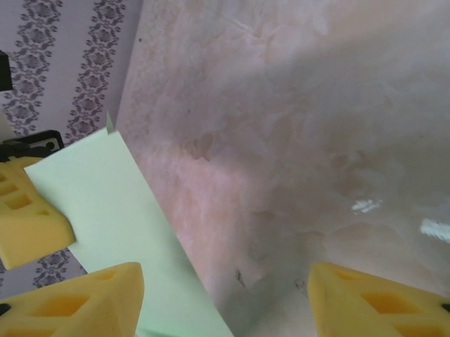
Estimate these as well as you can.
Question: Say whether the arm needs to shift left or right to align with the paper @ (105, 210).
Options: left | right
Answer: left

